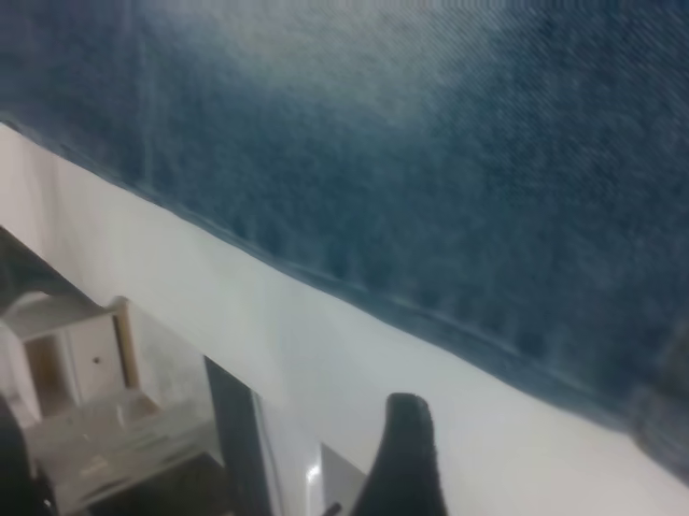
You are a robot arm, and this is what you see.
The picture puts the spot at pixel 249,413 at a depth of 1.05 m.
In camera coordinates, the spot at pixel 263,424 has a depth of 1.04 m.
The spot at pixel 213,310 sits 0.31 m from the camera.
